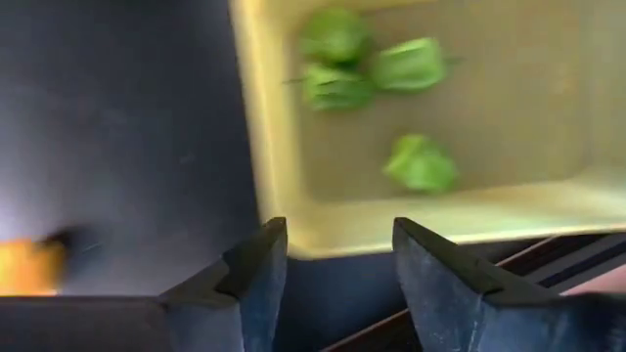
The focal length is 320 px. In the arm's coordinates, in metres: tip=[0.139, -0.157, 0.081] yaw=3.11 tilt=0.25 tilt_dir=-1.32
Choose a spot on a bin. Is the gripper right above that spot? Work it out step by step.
Bin: pixel (522, 111)
Spot straight below the gripper: (342, 197)
Gap right in the image ≈ 0.098 m
Gap up in the image ≈ 0.049 m
Image right, in the arm's axes = (cos(yaw), sin(yaw)) = (cos(3.11), sin(3.11)) = (-1.000, 0.032)
Image up, in the arm's axes = (-sin(yaw), cos(yaw)) = (-0.032, -1.000)
Move = gap right · image right + gap up · image up = 0.098 · (-1.000, 0.032) + 0.049 · (-0.032, -1.000) = (-0.100, -0.046) m
New position = tip + move = (0.139, -0.157) + (-0.100, -0.046) = (0.039, -0.203) m
Length of the move = √((-0.100)² + (-0.046)²) = 0.110 m
Lined up (within 0.02 m)? 0.110 ≥ 0.02, so no
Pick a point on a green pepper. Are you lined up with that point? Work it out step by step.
Green pepper: pixel (421, 167)
Spot straight below the gripper: (342, 197)
Gap right in the image ≈ 0.038 m
Gap up in the image ≈ 0.019 m
Image right, in the arm's axes = (cos(yaw), sin(yaw)) = (cos(3.11), sin(3.11)) = (-1.000, 0.032)
Image up, in the arm's axes = (-sin(yaw), cos(yaw)) = (-0.032, -1.000)
Move = gap right · image right + gap up · image up = 0.038 · (-1.000, 0.032) + 0.019 · (-0.032, -1.000) = (-0.039, -0.018) m
New position = tip + move = (0.139, -0.157) + (-0.039, -0.018) = (0.100, -0.175) m
Length of the move = √((-0.039)² + (-0.018)²) = 0.043 m
Lined up (within 0.02 m)? 0.043 ≥ 0.02, so no
